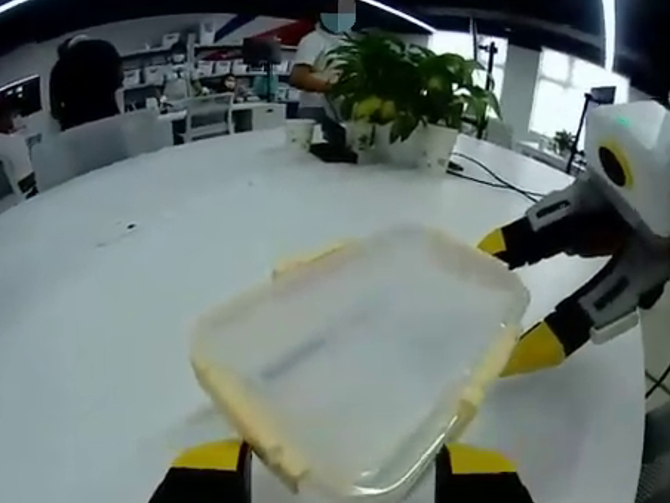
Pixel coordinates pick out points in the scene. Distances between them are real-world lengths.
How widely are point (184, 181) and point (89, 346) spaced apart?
16.11 inches

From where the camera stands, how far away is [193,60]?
4.258m

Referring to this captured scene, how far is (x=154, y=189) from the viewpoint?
499mm

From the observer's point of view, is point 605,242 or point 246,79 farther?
point 246,79

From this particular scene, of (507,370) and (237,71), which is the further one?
(237,71)

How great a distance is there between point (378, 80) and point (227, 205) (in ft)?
1.357

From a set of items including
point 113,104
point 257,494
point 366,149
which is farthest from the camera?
point 113,104

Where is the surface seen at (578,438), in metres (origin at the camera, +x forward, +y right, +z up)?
(0.139, 0.172, -0.122)

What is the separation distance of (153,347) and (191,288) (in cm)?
7.3

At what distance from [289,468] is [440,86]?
26.26 inches

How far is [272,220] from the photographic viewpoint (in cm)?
38.5

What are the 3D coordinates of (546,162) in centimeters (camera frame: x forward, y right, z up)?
(280.6, 229.6, 108.1)

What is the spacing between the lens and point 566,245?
173mm

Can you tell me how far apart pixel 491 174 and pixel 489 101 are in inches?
9.86

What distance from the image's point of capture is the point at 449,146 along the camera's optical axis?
24.57 inches

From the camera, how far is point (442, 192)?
1.816 feet

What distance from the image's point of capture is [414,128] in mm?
614

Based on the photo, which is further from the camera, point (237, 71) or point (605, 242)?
point (237, 71)

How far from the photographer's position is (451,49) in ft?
15.622

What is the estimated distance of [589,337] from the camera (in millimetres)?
124

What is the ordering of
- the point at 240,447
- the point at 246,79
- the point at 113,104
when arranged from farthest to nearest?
1. the point at 246,79
2. the point at 113,104
3. the point at 240,447

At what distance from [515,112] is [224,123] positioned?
4.552 meters

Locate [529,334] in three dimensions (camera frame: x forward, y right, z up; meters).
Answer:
(0.147, 0.109, -0.043)
